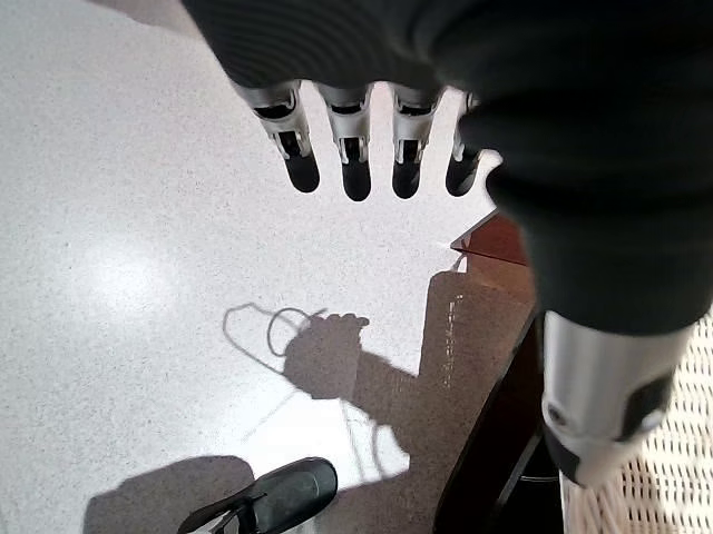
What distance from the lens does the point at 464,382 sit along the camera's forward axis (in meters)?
0.528

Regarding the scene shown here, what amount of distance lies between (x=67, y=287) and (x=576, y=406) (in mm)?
605

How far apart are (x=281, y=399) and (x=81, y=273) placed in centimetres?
33.0

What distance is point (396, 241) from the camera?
59.1 centimetres

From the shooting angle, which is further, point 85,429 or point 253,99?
point 85,429

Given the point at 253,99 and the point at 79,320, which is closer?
the point at 253,99

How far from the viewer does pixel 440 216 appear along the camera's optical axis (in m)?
0.626

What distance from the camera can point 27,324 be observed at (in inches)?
17.89

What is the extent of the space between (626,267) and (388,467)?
19.30 inches

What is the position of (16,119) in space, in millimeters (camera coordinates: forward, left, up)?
(546, 551, 266)

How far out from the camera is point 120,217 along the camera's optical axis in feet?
1.721

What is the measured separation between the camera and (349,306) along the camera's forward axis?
53.8 centimetres

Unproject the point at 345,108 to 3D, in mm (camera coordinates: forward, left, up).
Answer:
(142, 7, 73)

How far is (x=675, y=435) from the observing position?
0.207 metres

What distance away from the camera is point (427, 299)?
56.4 cm

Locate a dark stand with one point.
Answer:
(501,446)

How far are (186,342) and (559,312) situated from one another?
1.654ft
